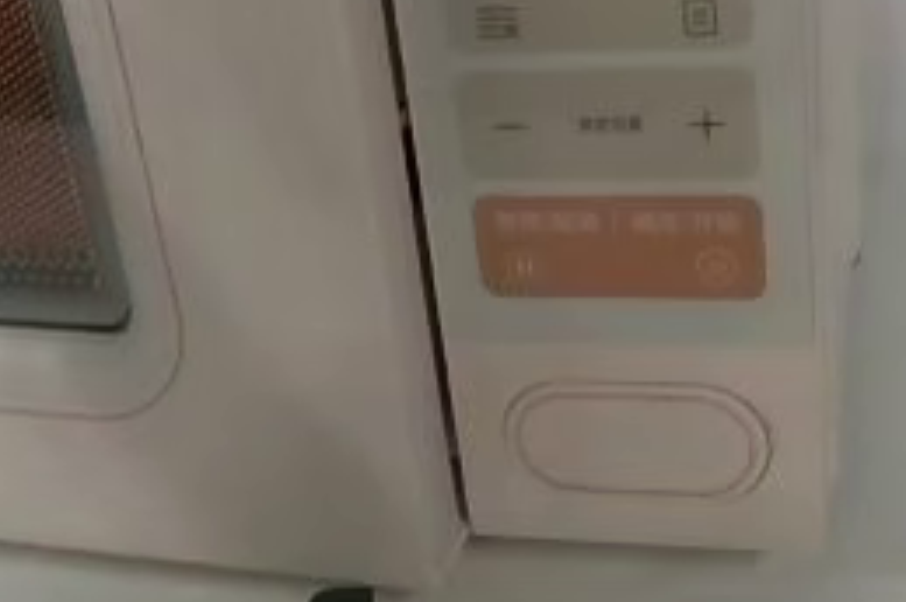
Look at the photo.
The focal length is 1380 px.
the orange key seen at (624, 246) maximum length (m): 0.058
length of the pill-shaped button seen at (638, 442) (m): 0.056
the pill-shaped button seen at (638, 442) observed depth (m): 0.295
